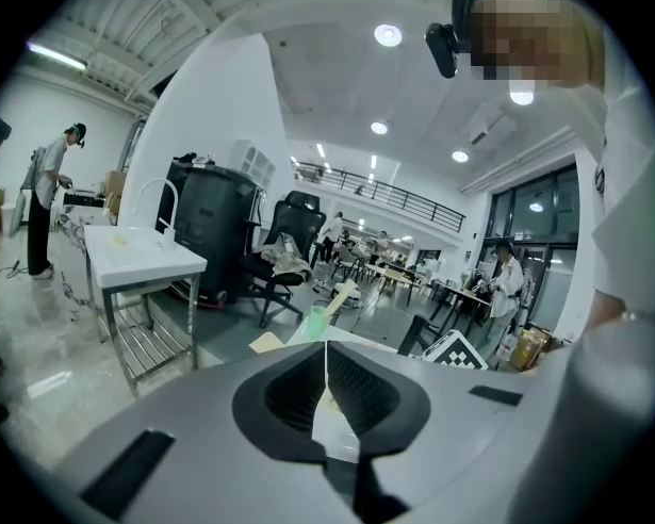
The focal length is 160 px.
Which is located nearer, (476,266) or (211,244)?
(211,244)

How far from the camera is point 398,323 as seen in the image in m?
2.120

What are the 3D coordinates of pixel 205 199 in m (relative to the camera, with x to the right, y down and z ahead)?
(-0.866, -0.439, 0.930)

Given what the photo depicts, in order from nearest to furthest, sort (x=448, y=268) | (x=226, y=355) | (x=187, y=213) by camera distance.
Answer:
(x=226, y=355)
(x=187, y=213)
(x=448, y=268)

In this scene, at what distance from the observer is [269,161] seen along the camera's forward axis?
2755 mm

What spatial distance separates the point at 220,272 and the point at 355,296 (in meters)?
1.653

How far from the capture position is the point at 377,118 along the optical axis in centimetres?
421.8

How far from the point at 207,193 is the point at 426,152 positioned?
6.760 m

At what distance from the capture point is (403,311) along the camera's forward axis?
8.949 feet

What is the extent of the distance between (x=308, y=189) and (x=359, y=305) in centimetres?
497.1

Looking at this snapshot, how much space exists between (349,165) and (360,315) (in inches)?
247.78

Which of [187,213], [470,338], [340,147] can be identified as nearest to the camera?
[187,213]

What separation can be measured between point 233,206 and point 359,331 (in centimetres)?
162.0

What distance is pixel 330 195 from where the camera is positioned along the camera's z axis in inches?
222.41

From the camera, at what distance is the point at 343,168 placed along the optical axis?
6285 mm

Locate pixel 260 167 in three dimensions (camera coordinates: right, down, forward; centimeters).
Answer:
(-122.6, -172.1, 255.1)

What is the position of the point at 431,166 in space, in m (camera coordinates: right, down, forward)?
(4.019, -3.666, 4.986)

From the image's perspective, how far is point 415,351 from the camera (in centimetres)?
145.9

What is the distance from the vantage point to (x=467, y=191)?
481.1cm

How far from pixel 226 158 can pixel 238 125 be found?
572 mm

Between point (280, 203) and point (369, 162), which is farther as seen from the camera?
point (369, 162)

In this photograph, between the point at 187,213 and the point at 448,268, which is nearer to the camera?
the point at 187,213

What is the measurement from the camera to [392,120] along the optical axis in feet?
13.399
